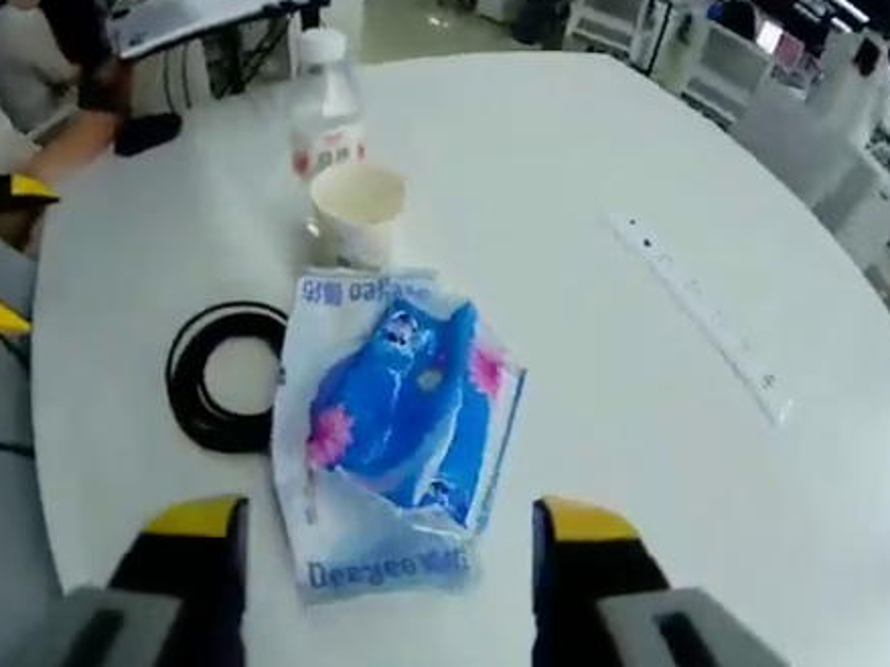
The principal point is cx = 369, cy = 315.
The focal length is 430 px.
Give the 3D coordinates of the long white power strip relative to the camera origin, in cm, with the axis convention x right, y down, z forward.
(35.9, 4.5, 30.5)
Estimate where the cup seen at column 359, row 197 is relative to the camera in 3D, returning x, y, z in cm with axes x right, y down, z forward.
(-1.7, -8.2, 28.5)
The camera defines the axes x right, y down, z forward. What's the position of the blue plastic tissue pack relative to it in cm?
(1.0, 4.3, 25.7)
